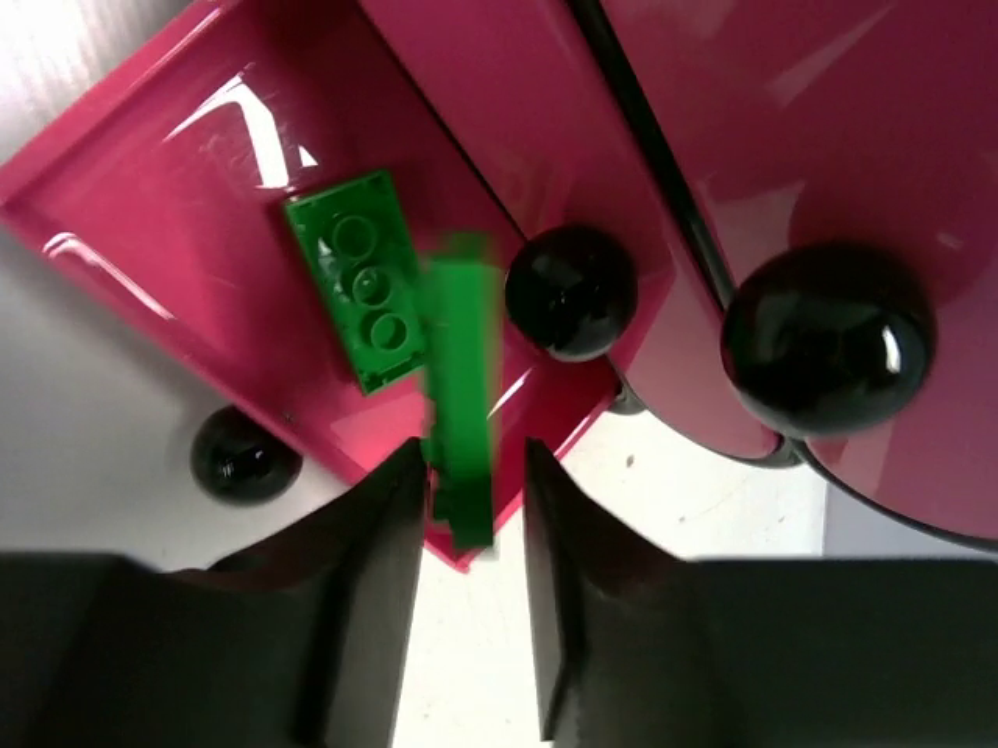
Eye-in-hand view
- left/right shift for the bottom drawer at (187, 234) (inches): 3.1 left
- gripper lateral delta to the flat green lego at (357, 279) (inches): 1.4 left
